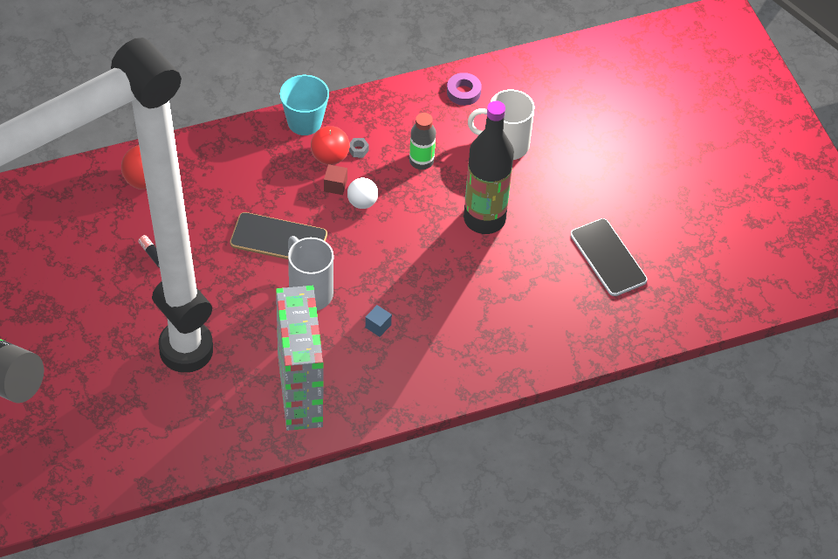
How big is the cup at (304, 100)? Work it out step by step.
True span ~ 10.8 cm
Edge pixels: (304, 75), (304, 134)
Span in pixels = 134 - 75 = 59 px
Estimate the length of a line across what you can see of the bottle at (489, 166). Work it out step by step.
True span ~ 7.5 cm
Edge pixels: (468, 164), (511, 169)
Span in pixels = sqrt((511 - 468)**2 + (169 - 164)**2) = 43 px
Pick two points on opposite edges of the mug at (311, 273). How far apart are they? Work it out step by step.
True span ~ 7.3 cm
Edge pixels: (289, 273), (333, 273)
Span in pixels = 333 - 289 = 44 px
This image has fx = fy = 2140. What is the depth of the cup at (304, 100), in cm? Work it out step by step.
Depth = focal length * true span / span in pixels = 2140 * 10.8 / 59 = 391.7 cm
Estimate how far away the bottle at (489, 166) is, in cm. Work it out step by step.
Depth = focal length * true span / span in pixels = 2140 * 7.5 / 43 = 373.3 cm
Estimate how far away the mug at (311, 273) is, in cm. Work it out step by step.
Depth = focal length * true span / span in pixels = 2140 * 7.3 / 44 = 355.0 cm
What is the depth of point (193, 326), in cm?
350.0
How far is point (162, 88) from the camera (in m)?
3.00
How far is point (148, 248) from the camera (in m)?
3.72
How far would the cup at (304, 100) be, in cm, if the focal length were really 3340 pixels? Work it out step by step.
Depth = focal length * true span / span in pixels = 3340 * 10.8 / 59 = 611.4 cm
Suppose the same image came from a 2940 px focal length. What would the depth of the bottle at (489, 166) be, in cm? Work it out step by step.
Depth = focal length * true span / span in pixels = 2940 * 7.5 / 43 = 512.8 cm
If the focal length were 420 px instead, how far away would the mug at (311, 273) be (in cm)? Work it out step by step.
Depth = focal length * true span / span in pixels = 420 * 7.3 / 44 = 69.7 cm
